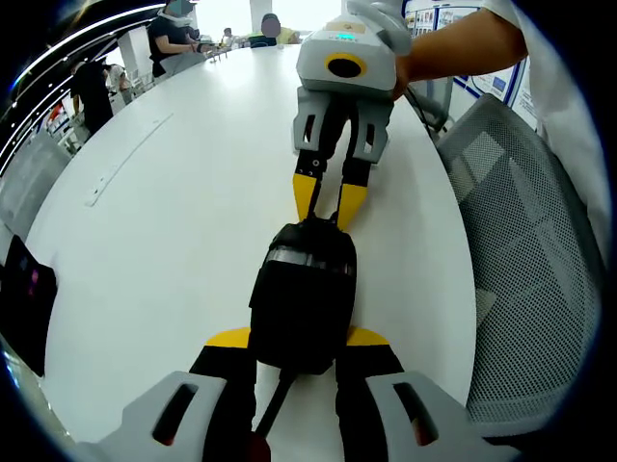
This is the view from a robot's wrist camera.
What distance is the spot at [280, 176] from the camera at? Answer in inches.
About 9.4 in
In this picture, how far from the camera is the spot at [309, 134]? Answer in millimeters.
About 168 mm
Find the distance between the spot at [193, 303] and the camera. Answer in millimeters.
About 162 mm
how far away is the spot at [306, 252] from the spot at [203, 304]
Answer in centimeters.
About 13.5 cm
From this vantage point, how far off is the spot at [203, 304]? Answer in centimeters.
About 16.3 cm
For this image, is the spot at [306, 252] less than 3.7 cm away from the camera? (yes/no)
No
